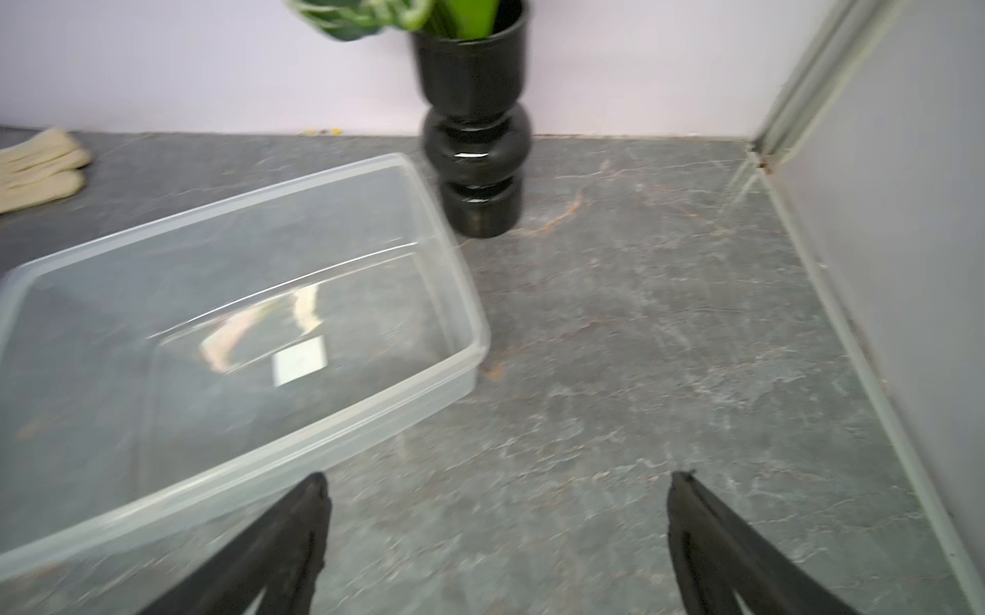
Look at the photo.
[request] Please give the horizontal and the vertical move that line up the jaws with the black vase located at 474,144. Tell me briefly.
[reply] Jog 0.8 inches left and 2.7 inches up.
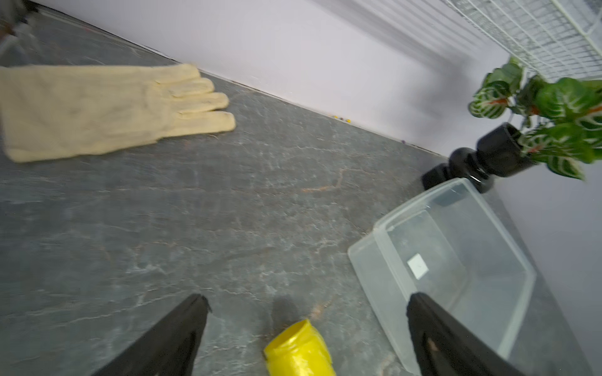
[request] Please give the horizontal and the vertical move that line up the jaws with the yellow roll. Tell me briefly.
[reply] Jog 0.2 inches left and 5.5 inches down.
